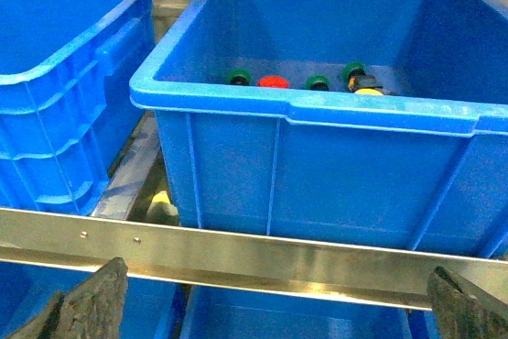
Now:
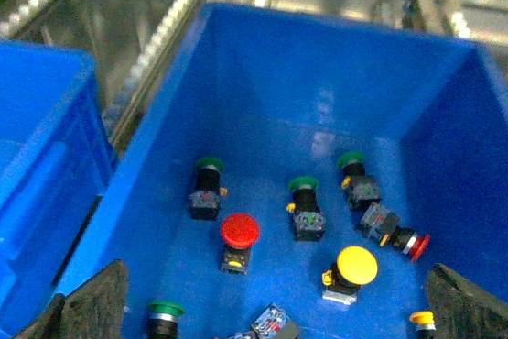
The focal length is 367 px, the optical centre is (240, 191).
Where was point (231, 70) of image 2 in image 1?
[248, 16]
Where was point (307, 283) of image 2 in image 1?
hidden
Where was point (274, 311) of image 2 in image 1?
hidden
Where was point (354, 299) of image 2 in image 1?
hidden
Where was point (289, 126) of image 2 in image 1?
[299, 63]
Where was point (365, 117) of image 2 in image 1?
[360, 46]
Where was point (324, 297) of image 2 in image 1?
hidden
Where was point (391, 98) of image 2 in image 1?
[379, 24]
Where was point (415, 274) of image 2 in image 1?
hidden
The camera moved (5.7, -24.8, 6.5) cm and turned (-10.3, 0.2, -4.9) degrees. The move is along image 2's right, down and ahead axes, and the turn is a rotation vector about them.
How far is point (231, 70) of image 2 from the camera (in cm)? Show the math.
Match in image 1: (248, 16)
Lens distortion: small
Corrected for the turn = (248, 16) rotated by (10.3, -0.2, 4.9) degrees = (267, -72)
Shift in y = -72 - 70 = -142 px
Pixels from centre = -72 - 191 = -263 px
Depth = (focal length * move down - pixels from centre * move ahead) / shift = (367 * (-24.8) - (-263) * 6.5) / (-142) = (-9101.6 - (-1709.5)) / (-142) = -7392.1 / (-142) = 52.1 cm
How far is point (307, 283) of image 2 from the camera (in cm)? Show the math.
Match in image 1: hidden, so can't triangulate
Depth by eye ≈ 40.5 cm
